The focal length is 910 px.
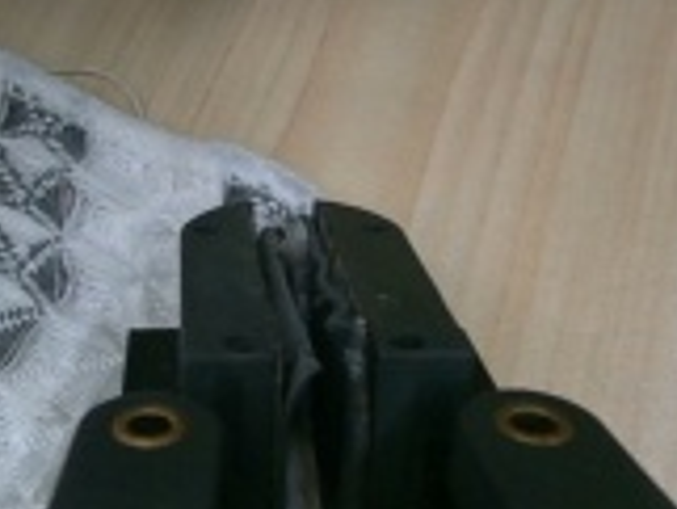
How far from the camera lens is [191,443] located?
0.07 m

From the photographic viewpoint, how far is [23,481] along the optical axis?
101mm

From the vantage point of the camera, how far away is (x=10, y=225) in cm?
11.5

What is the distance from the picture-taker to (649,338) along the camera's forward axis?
0.12 meters

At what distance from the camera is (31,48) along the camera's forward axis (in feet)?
0.42

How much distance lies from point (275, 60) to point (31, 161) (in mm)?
38

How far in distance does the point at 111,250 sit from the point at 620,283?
0.06m

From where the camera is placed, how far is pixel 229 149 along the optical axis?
0.12 m

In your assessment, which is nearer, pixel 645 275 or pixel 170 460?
pixel 170 460

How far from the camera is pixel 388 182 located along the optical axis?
12.4 cm

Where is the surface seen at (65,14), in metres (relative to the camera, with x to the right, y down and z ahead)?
(-0.042, -0.036, 0.133)

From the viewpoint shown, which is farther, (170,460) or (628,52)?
(628,52)

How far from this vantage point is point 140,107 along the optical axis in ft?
0.41

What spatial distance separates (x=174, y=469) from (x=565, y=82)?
9.1cm

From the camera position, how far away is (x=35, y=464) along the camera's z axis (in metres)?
0.10

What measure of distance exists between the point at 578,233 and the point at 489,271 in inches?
0.51

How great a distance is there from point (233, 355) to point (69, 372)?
43mm

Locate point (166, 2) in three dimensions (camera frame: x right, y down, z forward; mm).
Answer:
(-26, -38, 135)

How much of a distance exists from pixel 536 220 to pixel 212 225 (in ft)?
0.16

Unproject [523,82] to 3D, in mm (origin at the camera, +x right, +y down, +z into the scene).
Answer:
(25, -24, 133)
